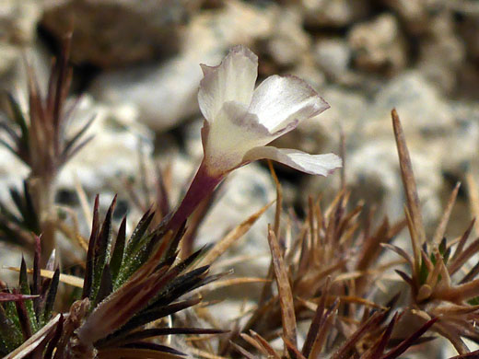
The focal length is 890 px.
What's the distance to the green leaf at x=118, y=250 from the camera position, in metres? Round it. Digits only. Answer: 0.09
